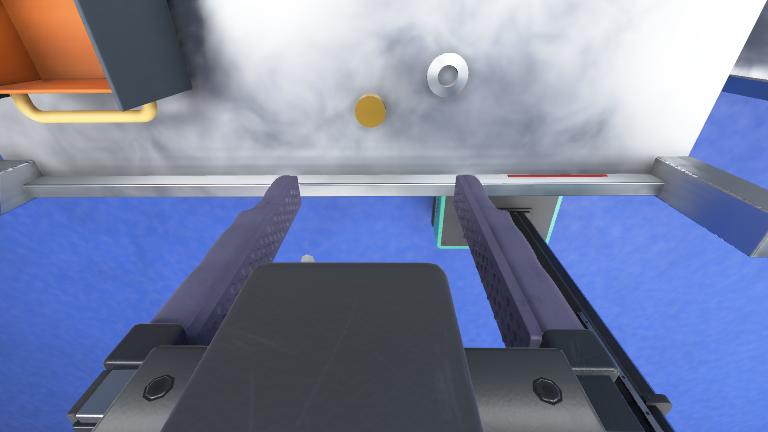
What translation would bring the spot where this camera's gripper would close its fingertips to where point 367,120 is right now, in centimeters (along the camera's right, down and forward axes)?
(-1.1, -7.4, 12.5)

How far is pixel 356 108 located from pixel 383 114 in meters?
0.025

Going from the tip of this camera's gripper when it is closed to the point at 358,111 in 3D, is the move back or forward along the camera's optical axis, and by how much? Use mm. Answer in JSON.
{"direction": "forward", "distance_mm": 121}

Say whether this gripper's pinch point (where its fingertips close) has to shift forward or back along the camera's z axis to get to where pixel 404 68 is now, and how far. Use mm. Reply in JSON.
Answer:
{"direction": "forward", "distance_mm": 113}

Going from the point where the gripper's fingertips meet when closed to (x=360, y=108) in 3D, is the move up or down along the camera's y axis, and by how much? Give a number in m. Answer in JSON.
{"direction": "up", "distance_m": 0.083}

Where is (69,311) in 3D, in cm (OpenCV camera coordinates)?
(-165.9, 50.4, 168.4)

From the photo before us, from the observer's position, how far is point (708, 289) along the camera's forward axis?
5.125 feet

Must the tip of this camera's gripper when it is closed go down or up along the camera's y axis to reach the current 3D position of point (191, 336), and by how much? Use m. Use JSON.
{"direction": "down", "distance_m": 0.043}

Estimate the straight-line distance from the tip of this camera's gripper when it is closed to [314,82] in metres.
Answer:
0.171

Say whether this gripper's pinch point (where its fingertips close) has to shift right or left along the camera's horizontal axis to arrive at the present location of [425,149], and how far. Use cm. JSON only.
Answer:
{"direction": "right", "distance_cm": 4.5}

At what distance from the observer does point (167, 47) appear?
0.257 meters

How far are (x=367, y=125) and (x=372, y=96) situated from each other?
26 mm

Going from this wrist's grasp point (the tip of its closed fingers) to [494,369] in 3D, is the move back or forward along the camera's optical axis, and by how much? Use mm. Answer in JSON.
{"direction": "back", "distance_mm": 110}

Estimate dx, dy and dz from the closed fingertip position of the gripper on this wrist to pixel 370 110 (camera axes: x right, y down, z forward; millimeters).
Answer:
(-8, -82, 121)

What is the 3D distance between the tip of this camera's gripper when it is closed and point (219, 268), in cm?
8.9

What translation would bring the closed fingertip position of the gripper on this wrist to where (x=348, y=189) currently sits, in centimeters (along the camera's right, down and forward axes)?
(-3.1, -1.3, 14.9)

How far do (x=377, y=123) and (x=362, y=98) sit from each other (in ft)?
0.084

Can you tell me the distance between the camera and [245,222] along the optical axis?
0.123 metres

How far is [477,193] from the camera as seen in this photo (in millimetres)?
143

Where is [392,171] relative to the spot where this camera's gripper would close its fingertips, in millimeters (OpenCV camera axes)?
(13, -32, 164)
